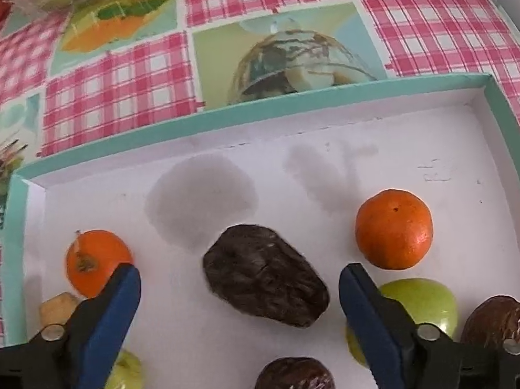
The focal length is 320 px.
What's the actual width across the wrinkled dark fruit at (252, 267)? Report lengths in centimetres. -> 3.4cm, roughly.
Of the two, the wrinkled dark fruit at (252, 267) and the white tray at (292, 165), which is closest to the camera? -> That's the wrinkled dark fruit.
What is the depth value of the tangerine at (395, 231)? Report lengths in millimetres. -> It's about 119mm away.
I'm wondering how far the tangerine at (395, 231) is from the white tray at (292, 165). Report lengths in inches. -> Just about 2.6in.
